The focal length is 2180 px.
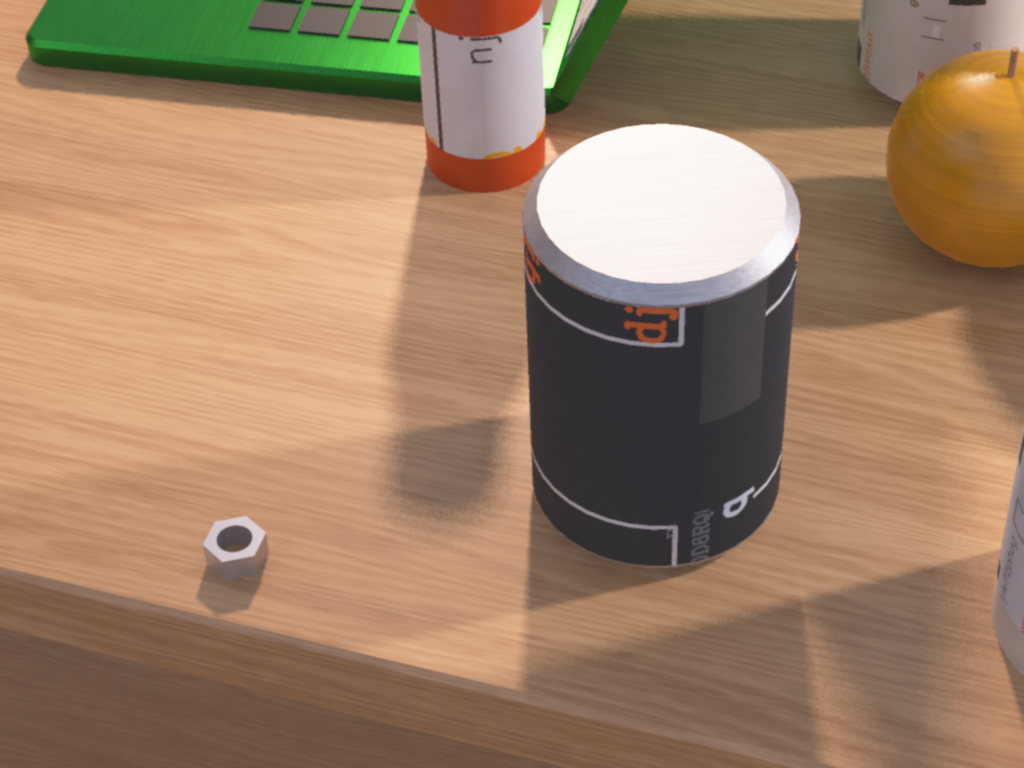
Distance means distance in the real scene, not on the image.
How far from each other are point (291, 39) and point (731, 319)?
299 mm

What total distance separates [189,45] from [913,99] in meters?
0.272

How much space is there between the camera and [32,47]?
811mm

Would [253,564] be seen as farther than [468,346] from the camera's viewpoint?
No

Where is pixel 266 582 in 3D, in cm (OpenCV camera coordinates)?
(-7.1, 5.8, 63.2)

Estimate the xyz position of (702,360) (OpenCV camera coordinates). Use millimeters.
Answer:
(50, -6, 569)

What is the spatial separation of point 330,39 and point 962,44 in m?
0.229

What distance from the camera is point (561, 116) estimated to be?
78.6 cm

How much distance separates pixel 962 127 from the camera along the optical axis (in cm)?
67.8

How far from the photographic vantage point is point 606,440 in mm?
594

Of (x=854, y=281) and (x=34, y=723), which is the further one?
(x=34, y=723)

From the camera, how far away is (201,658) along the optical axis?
635 mm

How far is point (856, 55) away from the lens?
2.646 ft

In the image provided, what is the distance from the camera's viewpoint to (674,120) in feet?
2.565

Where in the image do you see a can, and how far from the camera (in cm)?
[658, 341], 56.3 cm

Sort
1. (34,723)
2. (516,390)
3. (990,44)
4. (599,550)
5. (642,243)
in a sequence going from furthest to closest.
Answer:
(34,723), (990,44), (516,390), (599,550), (642,243)

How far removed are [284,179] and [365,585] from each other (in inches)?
7.53

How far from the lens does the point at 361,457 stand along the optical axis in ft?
2.187
